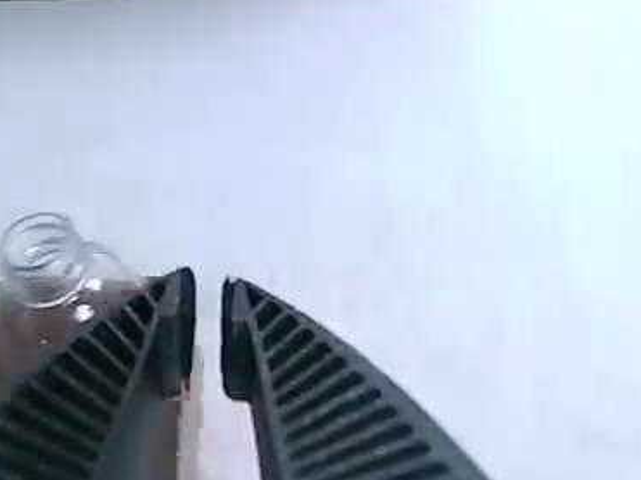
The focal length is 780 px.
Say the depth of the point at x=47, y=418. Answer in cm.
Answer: 9.4 centimeters
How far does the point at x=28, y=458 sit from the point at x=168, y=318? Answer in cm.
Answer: 3.8 centimeters
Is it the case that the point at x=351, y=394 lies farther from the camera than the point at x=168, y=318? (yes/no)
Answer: no
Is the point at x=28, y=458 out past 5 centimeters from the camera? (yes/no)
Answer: yes
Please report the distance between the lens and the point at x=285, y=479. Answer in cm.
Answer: 9.0 centimeters
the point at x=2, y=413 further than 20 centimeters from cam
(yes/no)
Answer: no
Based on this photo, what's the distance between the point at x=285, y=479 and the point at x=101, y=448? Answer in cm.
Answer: 2.2 centimeters
